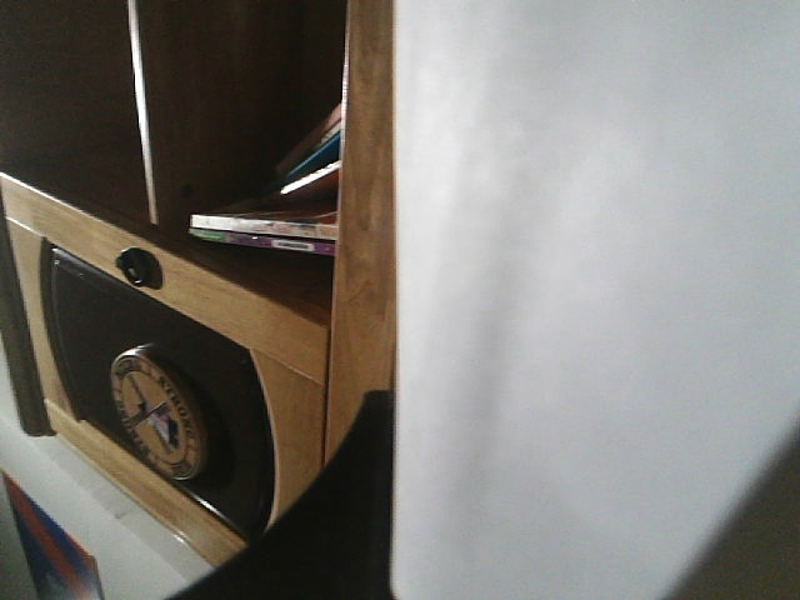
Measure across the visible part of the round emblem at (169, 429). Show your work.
Actual size ~ 14.9 cm
Edges: (120, 355), (198, 473)
Apparent size = sqrt((198 - 120)**2 + (473 - 355)**2) = 141 px
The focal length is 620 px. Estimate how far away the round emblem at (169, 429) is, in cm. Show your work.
Distance from the camera = focal length * actual size / apparent size = 620 * 14.9 / 141 = 65.5 cm
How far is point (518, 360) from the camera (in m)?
0.063
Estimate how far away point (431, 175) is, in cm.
6.4
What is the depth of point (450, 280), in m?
0.066
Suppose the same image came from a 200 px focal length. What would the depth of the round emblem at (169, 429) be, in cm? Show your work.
Distance from the camera = focal length * actual size / apparent size = 200 * 14.9 / 141 = 21.1 cm
